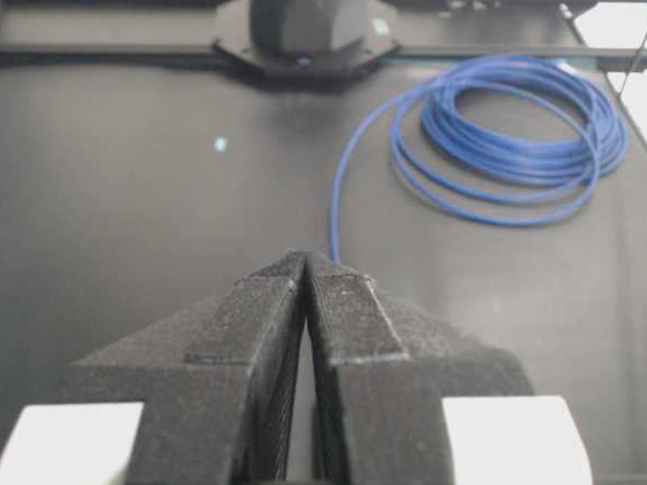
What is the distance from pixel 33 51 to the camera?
60.0cm

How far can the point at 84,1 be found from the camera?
684mm

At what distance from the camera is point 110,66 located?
23.98 inches

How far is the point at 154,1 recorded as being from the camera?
684 millimetres

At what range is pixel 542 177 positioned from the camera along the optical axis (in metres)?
0.476

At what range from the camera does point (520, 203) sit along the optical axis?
45.6 cm

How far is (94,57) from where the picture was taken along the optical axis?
1.981 feet
